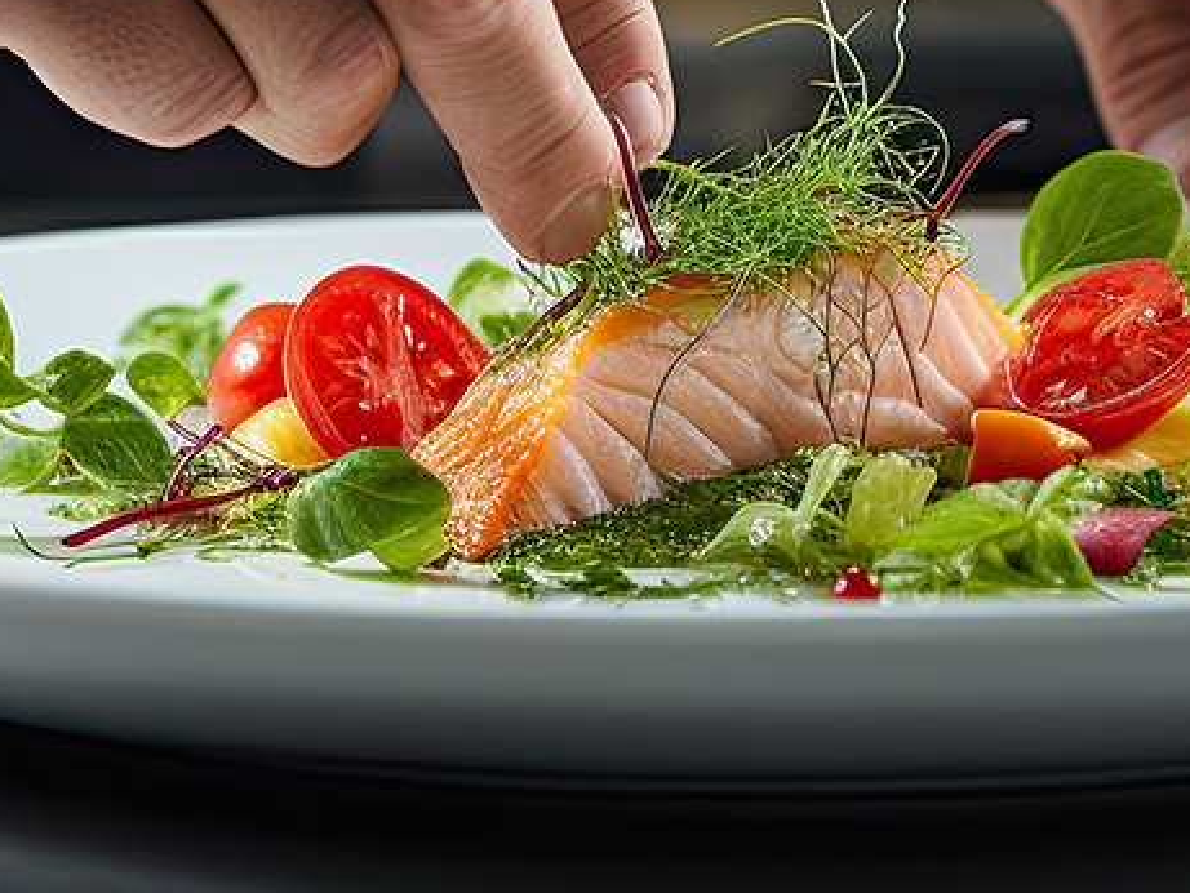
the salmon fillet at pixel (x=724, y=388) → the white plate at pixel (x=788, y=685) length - 5.3 inches.
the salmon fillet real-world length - 3.0 inches.
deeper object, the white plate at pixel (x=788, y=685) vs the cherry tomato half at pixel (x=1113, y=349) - The cherry tomato half.
